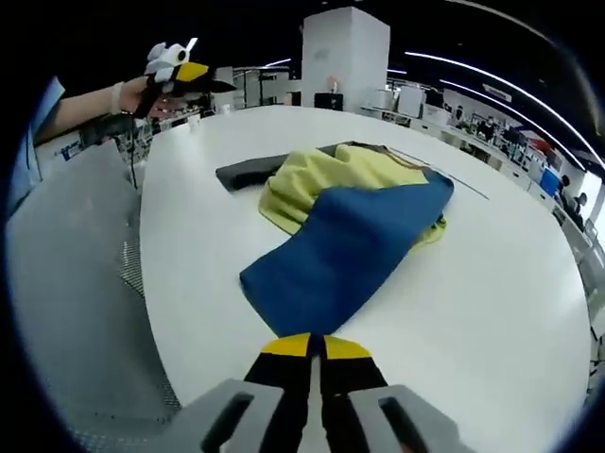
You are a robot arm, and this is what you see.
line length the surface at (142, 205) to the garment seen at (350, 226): 32.2 centimetres
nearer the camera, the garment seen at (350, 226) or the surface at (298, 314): The surface at (298, 314)
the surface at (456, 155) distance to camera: 57.8 centimetres
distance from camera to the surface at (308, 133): 52.4 centimetres
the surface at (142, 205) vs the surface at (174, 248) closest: The surface at (174, 248)
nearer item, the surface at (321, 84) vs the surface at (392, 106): The surface at (392, 106)
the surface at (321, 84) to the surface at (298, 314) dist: 325.4 centimetres
